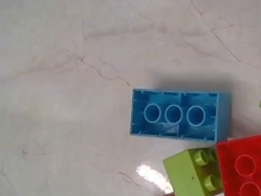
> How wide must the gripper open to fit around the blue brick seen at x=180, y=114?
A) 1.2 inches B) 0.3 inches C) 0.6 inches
A
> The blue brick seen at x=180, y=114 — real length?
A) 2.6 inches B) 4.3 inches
A
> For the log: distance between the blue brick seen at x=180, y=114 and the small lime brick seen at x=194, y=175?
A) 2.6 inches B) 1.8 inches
B
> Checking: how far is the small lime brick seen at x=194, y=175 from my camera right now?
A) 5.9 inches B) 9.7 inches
B
